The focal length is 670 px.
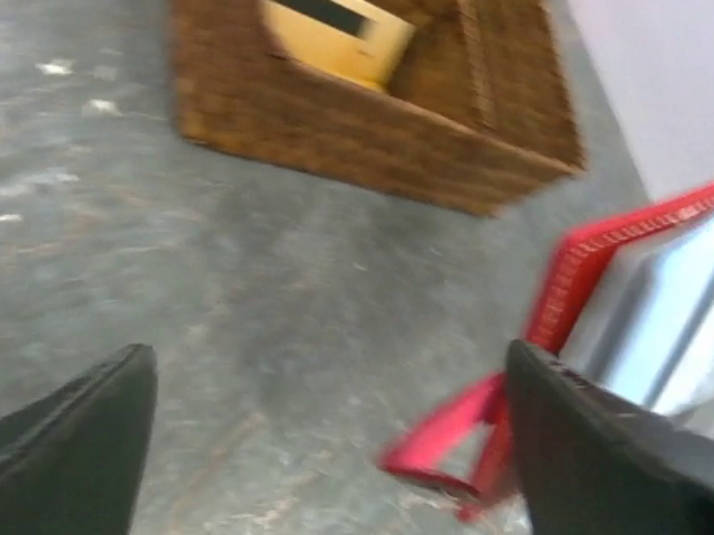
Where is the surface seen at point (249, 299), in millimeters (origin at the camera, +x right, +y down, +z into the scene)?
(-52, 15, 324)

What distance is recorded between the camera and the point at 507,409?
148mm

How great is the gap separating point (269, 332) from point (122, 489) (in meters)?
0.203

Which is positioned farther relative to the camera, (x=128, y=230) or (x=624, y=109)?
(x=624, y=109)

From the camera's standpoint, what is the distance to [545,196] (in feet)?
1.837

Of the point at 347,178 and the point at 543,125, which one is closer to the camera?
the point at 347,178

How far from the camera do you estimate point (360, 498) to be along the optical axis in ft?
1.094

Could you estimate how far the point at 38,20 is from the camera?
0.956ft

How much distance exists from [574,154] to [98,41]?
0.976ft

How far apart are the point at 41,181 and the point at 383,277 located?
0.194m

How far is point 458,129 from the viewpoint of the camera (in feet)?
1.147

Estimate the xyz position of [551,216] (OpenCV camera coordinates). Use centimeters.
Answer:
(15.9, -4.1, 55.6)

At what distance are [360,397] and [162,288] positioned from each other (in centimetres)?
12.1

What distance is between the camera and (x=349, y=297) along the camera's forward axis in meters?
0.369

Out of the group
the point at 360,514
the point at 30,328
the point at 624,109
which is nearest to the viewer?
the point at 30,328

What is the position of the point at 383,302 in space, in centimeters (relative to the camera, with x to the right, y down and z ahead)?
(1.5, 2.0, 38.7)

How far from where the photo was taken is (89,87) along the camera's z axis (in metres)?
0.298

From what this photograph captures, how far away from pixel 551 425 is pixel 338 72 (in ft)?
1.046

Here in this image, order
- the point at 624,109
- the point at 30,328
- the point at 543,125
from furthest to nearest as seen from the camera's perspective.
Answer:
the point at 624,109, the point at 543,125, the point at 30,328

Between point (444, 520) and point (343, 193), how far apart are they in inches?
7.55

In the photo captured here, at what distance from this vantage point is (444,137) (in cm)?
35.6

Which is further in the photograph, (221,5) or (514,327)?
(514,327)

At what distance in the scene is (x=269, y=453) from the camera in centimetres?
30.5
